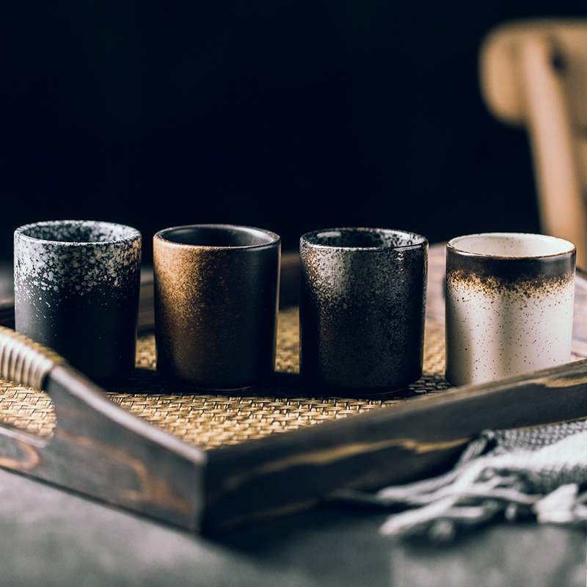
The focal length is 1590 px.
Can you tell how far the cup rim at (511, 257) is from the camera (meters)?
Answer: 0.898m
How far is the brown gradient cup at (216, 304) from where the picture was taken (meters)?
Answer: 0.888m
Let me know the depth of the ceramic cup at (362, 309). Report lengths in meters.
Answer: 0.890m
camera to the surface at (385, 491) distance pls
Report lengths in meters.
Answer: 0.793m
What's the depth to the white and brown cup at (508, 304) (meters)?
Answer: 0.898m
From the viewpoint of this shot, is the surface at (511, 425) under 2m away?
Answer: yep
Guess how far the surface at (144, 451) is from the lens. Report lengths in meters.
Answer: 0.763m
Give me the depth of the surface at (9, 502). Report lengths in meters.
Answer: 0.796m
